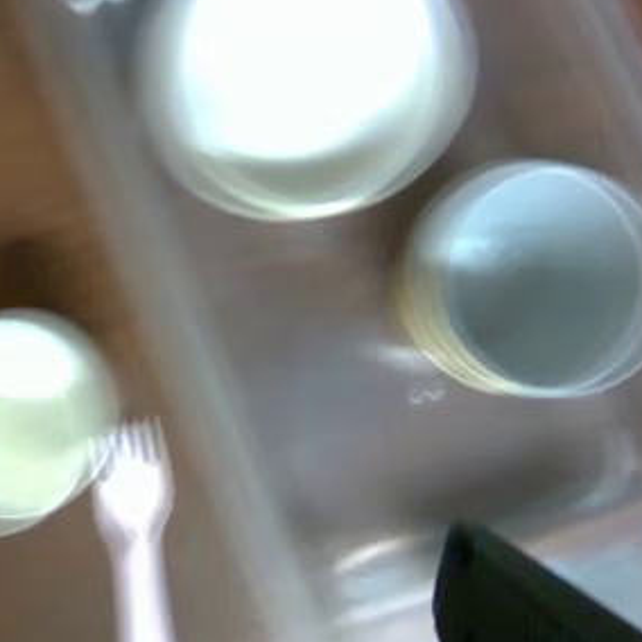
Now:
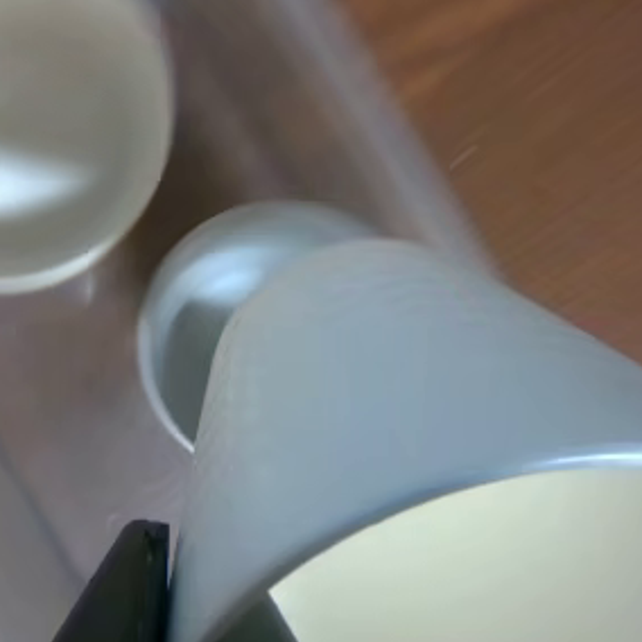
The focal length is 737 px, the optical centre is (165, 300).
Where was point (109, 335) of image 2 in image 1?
[334, 280]
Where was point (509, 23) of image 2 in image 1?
out of view
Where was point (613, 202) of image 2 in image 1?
out of view
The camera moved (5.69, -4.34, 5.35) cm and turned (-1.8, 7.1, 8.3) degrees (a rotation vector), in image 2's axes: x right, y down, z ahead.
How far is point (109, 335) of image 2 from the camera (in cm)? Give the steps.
In image 1: (334, 280)
Lens distortion: small
With the camera's turn undone = (334, 280) rotated by (1.8, -7.1, -8.3) degrees = (234, 240)
Parallax in x = 234 - 109 = 125 px
Pixels from centre = 234 - 165 = 69 px
Depth = (focal length × move right - pixels from centre × move ahead) / parallax = (737 × 5.69 - 69 × 5.35) / 125 = (4193.53 - 369.15) / 125 = 3824.38 / 125 = 30.6 cm
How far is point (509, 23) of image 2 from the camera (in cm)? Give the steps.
In image 1: out of view, so can't triangulate
Depth ≈ 30.9 cm
